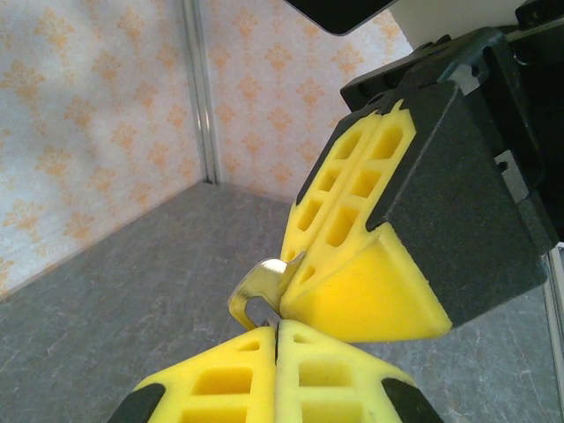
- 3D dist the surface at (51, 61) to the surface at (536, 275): 65.2cm
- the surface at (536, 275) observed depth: 9.0cm
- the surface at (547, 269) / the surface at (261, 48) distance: 64.3cm
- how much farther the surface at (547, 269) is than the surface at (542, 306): 7.5cm
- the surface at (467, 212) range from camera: 8.0cm
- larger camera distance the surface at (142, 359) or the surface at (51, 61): The surface at (51, 61)
